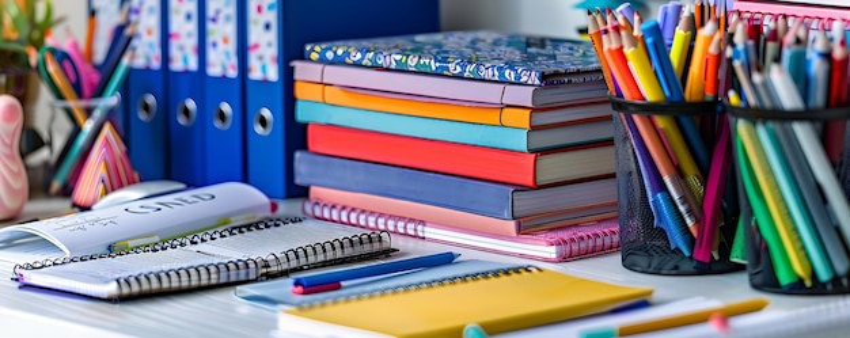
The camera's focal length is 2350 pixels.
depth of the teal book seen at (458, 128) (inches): 65.3
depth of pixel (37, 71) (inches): 74.9
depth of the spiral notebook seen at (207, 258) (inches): 61.4
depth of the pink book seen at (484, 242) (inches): 64.3
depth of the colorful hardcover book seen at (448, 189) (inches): 65.5
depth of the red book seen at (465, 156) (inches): 65.3
